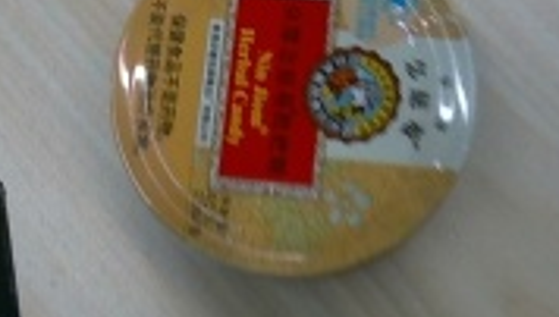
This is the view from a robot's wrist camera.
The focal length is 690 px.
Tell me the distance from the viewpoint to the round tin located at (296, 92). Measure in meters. 0.135
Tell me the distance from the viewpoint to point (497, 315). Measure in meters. 0.144
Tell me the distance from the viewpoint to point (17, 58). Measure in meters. 0.158
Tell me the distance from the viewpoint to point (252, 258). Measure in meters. 0.133
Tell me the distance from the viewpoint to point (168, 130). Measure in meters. 0.136
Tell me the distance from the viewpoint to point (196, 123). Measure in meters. 0.136
